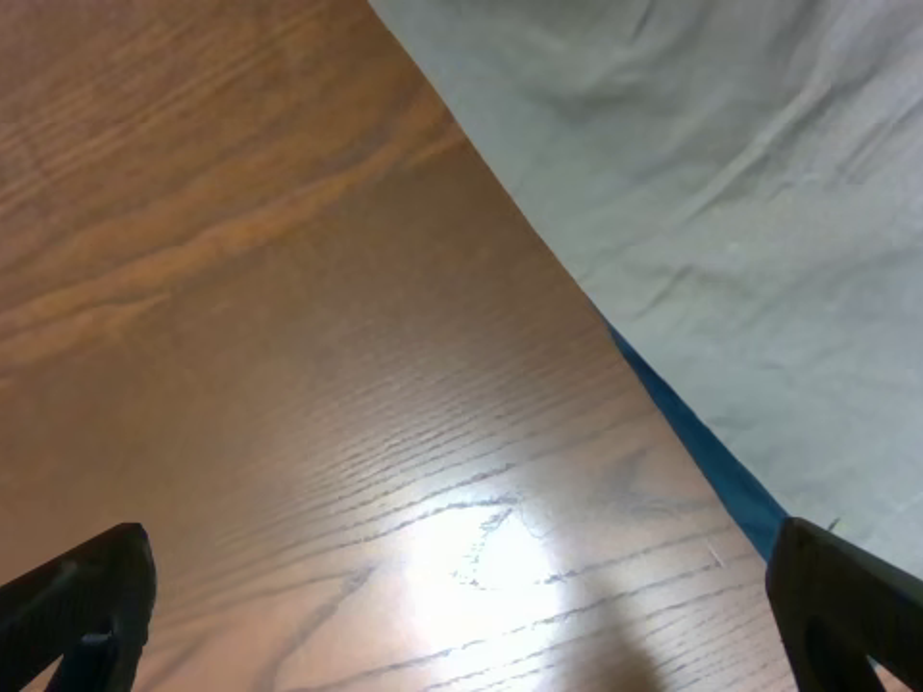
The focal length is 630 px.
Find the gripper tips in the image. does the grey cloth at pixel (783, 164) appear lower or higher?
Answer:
The grey cloth at pixel (783, 164) is higher in the image.
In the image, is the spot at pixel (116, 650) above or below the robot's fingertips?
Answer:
The spot at pixel (116, 650) appears below the robot's fingertips in the image.
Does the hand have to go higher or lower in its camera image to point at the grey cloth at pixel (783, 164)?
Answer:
Up, in its own frame.
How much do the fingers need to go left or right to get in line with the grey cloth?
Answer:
152 mm right or so.
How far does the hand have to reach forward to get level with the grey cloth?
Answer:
It's 229 mm.
